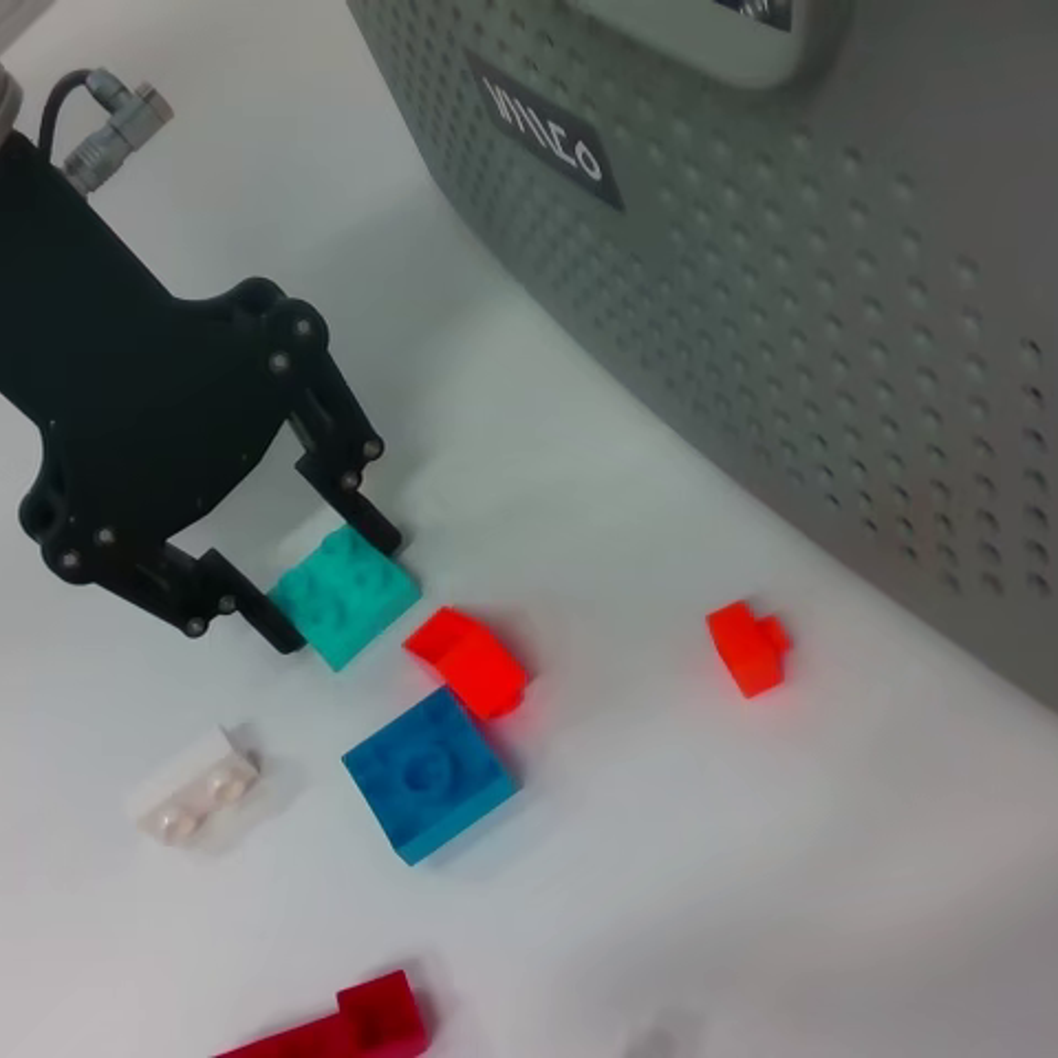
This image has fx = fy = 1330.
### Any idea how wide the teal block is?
around 0.031 m

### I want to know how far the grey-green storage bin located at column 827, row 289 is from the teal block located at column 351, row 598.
around 0.169 m

